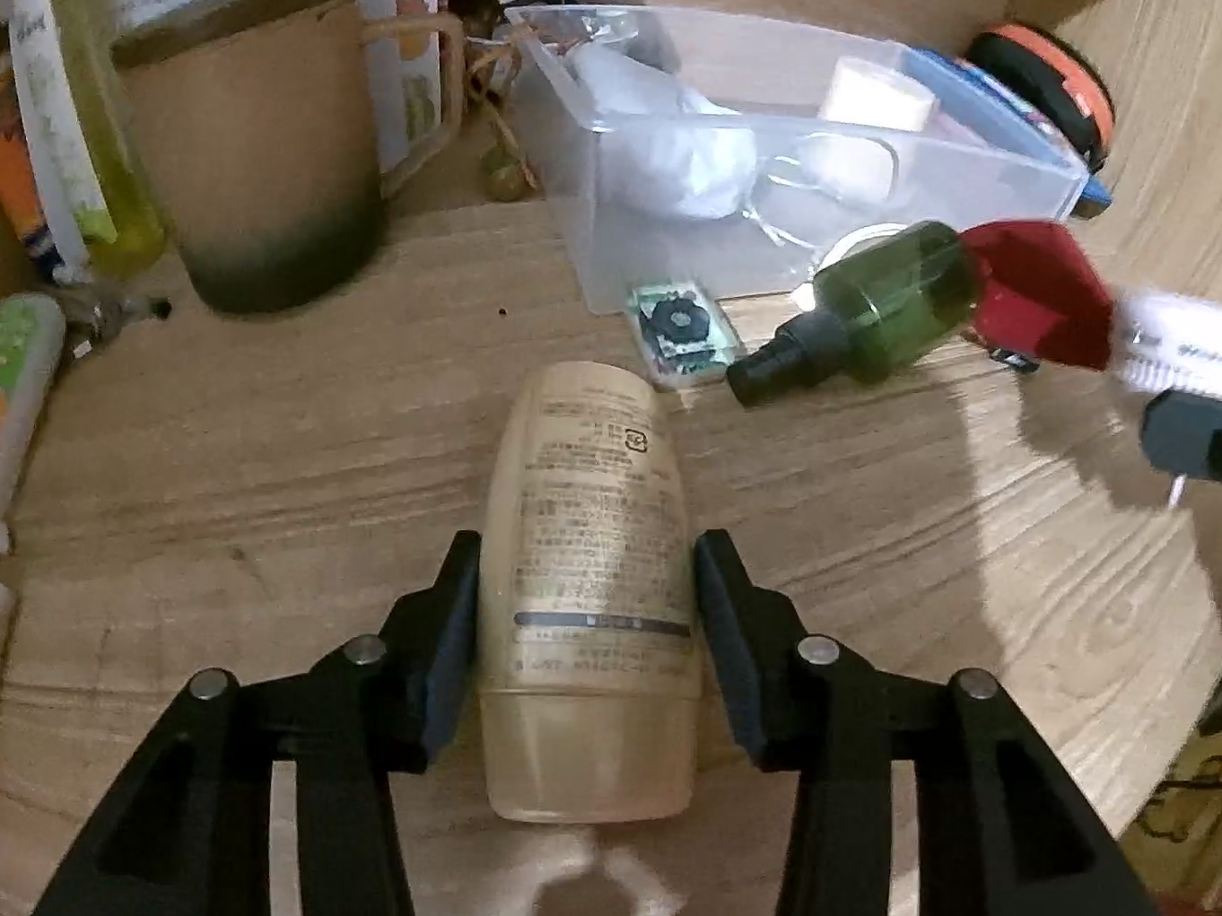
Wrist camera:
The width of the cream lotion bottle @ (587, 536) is 4.2 cm.
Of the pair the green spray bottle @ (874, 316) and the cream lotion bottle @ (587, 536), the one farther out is the green spray bottle.
